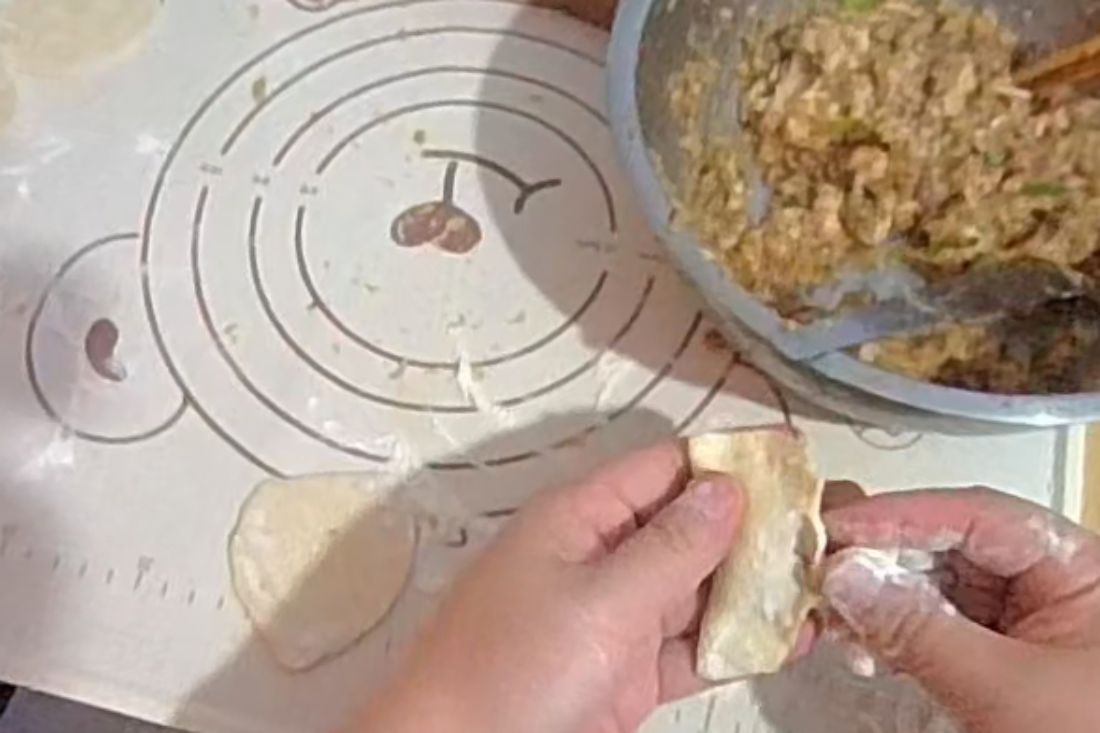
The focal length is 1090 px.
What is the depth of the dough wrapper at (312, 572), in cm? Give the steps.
Endpoints: (314, 474), (313, 667)
Physical span ≈ 6.4 cm
Span in the image = sqrt((314 - 313)^2 + (667 - 474)^2) = 193 px
Depth = focal length * physical span / span in the image = 1090 * 6.4 / 193 = 36.1 cm
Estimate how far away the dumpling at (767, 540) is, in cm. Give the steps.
Endpoints: (754, 427), (764, 675)
Physical span ≈ 6.8 cm
Span in the image = sqrt((764 - 754)^2 + (675 - 427)^2) = 248 px
Depth = focal length * physical span / span in the image = 1090 * 6.8 / 248 = 29.9 cm
